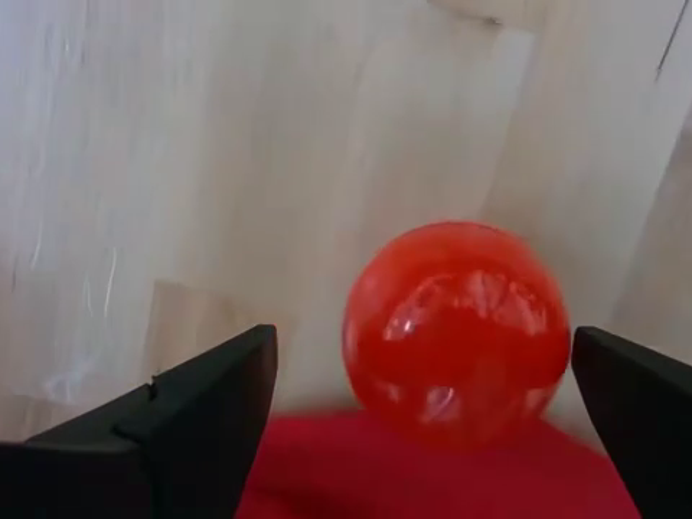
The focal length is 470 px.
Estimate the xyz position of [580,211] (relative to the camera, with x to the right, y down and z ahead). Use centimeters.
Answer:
(7.8, -1.6, 14.9)

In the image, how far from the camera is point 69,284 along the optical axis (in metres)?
0.160

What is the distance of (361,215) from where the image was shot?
0.500ft

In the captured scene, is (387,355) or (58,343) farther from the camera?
(58,343)

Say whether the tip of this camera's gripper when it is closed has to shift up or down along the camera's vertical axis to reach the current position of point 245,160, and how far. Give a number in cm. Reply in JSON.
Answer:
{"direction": "up", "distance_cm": 5.1}

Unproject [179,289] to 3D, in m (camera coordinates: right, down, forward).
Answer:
(-0.055, 0.010, 0.159)

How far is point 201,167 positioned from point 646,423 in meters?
0.136

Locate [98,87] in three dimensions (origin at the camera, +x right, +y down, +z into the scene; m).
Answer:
(-0.075, -0.053, 0.149)

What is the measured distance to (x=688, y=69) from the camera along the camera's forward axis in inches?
5.51

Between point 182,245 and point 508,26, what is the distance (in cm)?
12.4

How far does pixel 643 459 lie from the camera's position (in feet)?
0.255

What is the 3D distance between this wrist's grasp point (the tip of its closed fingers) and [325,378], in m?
0.064

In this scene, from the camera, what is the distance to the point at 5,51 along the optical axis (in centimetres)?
14.8

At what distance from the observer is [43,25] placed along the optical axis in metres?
0.146

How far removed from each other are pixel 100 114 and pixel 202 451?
11.9 centimetres

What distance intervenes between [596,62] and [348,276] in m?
0.104

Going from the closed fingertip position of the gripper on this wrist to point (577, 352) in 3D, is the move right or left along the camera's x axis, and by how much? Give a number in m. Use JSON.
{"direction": "right", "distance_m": 0.033}

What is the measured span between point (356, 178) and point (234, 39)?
0.055m

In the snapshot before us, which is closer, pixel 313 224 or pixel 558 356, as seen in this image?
pixel 558 356

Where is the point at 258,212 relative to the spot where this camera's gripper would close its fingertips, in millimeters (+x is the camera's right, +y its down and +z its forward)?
(-47, -35, 45)

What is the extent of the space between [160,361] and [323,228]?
0.072 metres

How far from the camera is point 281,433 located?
160mm

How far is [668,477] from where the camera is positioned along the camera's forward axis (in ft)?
0.235

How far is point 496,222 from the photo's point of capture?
15.1 centimetres
